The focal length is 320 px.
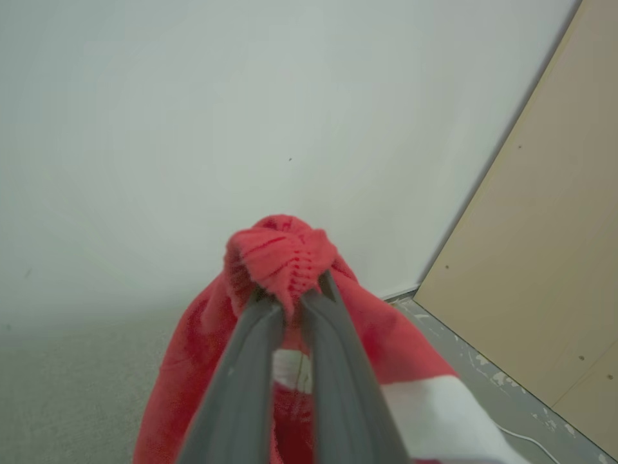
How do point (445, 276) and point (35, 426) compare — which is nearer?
point (35, 426)

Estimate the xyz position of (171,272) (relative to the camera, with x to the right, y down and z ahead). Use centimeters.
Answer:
(-24.4, 7.1, 53.4)

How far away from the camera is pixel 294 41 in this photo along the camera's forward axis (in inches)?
19.00

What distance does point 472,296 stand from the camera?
1.20 metres

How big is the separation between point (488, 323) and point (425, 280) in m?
0.28

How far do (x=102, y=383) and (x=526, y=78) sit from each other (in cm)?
132.9

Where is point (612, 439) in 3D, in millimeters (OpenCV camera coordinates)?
(916, 622, 897)

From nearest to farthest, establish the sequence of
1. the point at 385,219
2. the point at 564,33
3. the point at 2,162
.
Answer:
the point at 2,162, the point at 385,219, the point at 564,33

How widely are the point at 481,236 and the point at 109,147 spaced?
1192 mm

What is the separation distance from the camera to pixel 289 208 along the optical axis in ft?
2.11

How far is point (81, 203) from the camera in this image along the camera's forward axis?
0.39 m

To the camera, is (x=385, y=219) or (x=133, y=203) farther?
(x=385, y=219)

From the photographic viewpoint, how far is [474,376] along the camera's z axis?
1.05 meters

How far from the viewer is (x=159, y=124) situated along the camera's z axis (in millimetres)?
414

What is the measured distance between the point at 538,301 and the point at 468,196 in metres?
0.43

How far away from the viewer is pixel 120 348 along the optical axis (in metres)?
0.33

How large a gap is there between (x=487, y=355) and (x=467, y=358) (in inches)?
3.71

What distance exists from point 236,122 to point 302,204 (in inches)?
9.14

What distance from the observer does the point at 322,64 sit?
1.752 ft

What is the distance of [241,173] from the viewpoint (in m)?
0.53

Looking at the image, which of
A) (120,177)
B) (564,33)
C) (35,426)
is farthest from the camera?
(564,33)

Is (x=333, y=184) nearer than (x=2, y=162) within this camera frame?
No

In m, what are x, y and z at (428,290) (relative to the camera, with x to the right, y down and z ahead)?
(0.501, 0.249, 1.326)
